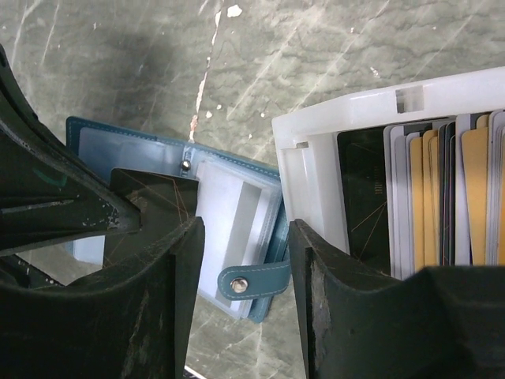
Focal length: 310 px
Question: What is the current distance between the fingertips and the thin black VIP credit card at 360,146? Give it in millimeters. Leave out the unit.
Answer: 64

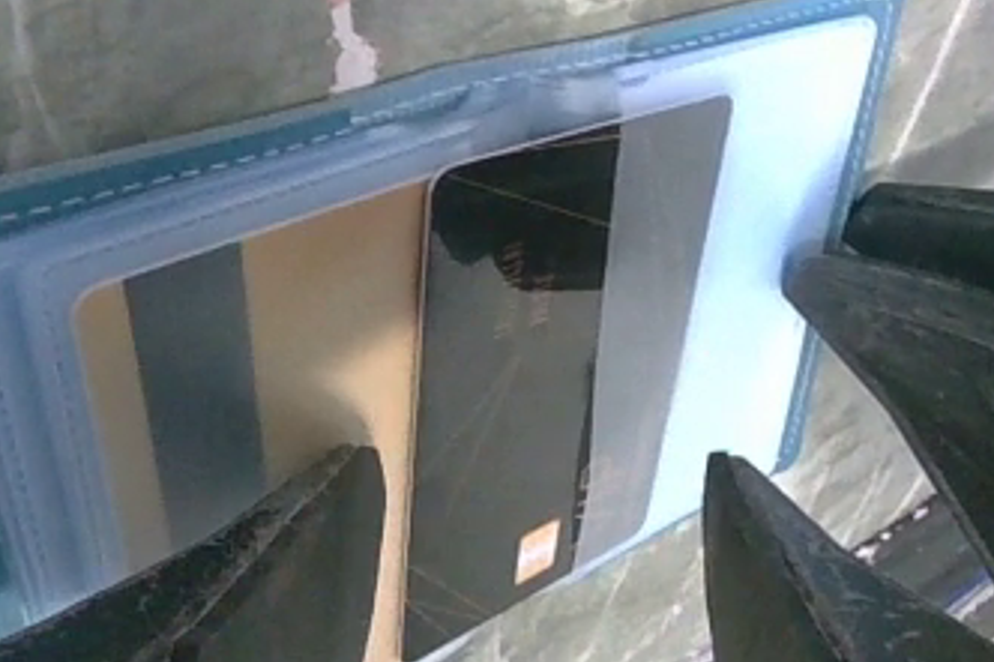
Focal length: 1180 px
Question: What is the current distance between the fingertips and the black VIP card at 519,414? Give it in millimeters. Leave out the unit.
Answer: 27

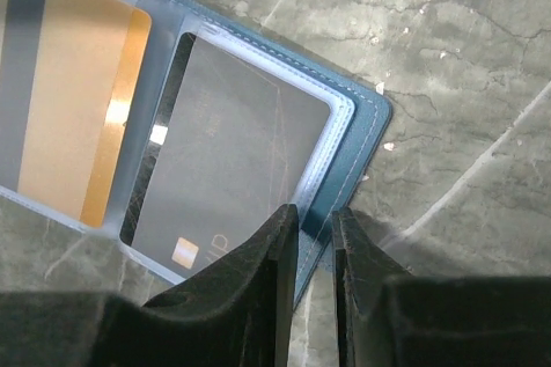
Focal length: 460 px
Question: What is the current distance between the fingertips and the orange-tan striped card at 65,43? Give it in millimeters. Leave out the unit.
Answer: 105

